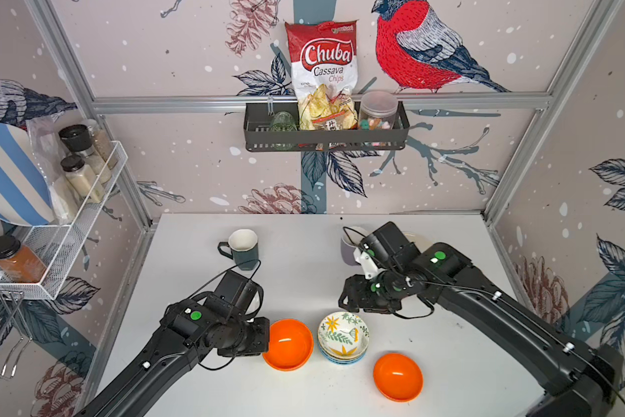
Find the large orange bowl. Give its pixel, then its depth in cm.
(397, 377), 85.2 cm
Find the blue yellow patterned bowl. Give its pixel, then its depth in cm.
(339, 360), 83.8 cm
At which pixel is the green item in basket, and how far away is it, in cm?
(283, 120), 94.8 cm
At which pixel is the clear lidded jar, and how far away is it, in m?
(378, 108), 0.830 m
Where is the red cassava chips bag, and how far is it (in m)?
(323, 53), 0.804 m
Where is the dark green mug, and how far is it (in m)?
(244, 244), 1.057 m
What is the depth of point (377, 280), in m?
0.650
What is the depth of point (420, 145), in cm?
110.4
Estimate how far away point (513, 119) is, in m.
1.023
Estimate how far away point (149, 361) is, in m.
0.471
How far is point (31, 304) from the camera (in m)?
0.772
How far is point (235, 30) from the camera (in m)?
0.848
